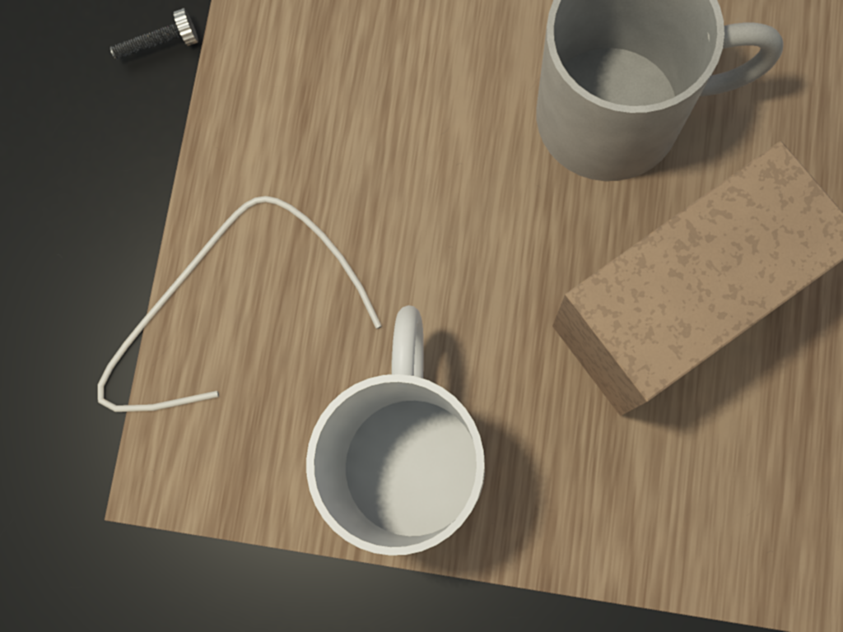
Measured from the camera, the bolt located at column 159, row 36 is 50.2 cm away.
Measured from the camera, the mug located at column 396, row 456 is 45.7 cm away.
Comparing how far the box located at column 701, row 278 and the spot at column 433, row 494 are from the camera, the farther is the spot at column 433, row 494.
The spot at column 580, row 125 is at a depth of 42.2 cm.
The vector from the box located at column 701, row 278 to the mug located at column 396, row 456 has a length of 17.3 cm.
The 3D distance between the spot at column 726, row 335 and the spot at column 433, row 494 comes to 16.3 cm.
The spot at column 542, row 84 and the spot at column 686, row 40 are 7.3 cm apart.
